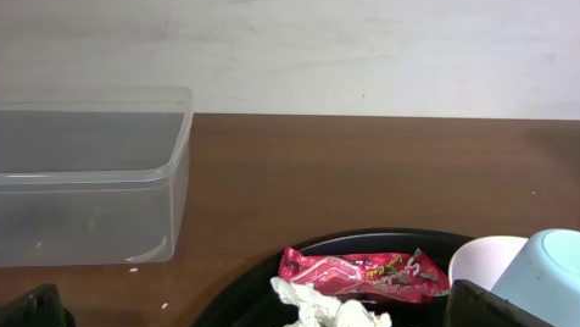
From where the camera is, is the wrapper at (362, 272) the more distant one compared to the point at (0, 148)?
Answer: No
